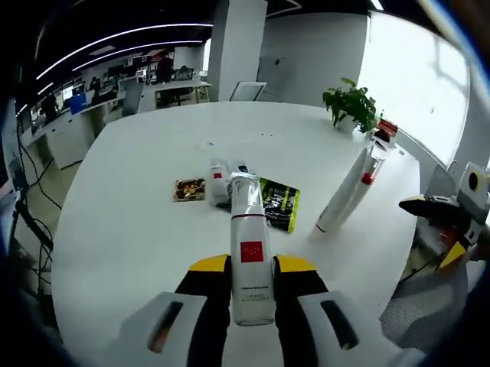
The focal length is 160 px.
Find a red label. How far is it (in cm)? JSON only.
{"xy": [250, 257], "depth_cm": 9.8}
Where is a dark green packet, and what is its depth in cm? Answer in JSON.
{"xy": [279, 202], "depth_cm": 31.8}
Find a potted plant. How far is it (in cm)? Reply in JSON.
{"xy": [352, 105], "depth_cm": 69.4}
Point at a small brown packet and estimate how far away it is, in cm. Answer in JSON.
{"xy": [188, 188], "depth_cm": 32.4}
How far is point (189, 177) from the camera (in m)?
0.354
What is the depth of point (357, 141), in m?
0.760
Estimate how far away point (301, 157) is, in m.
0.489
